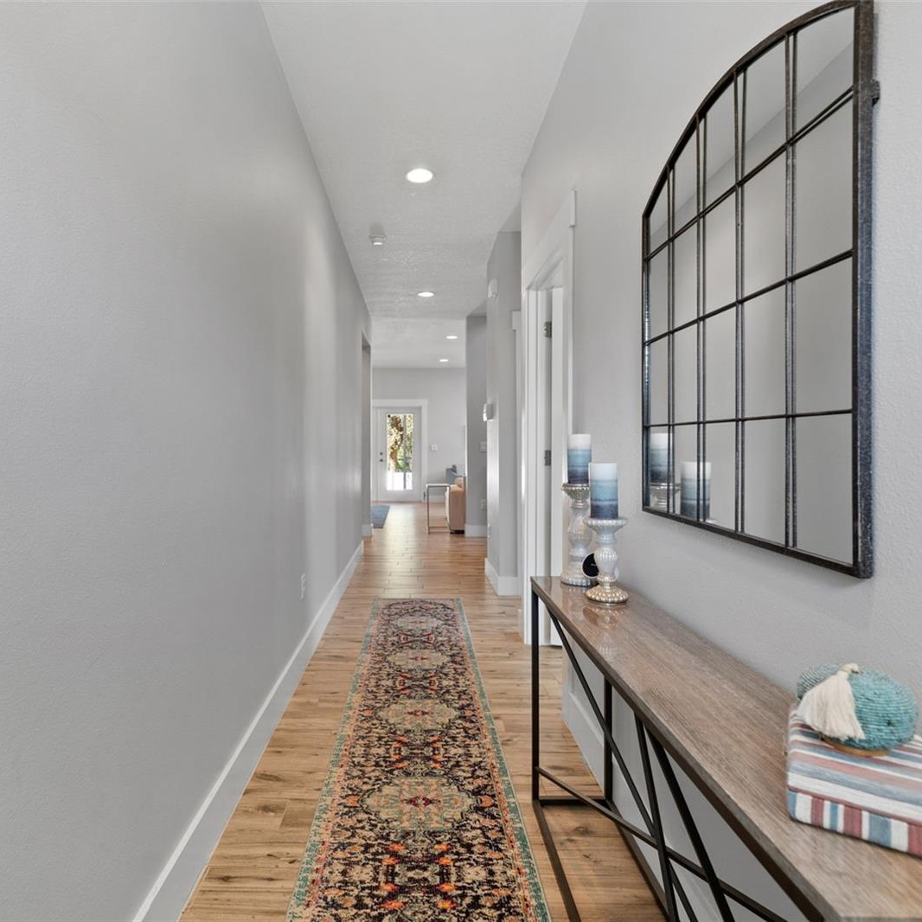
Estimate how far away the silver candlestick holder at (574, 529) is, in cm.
189.1
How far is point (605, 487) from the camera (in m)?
1.61
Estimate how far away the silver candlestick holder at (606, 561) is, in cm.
161.6
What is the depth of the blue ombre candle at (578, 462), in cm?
186.8
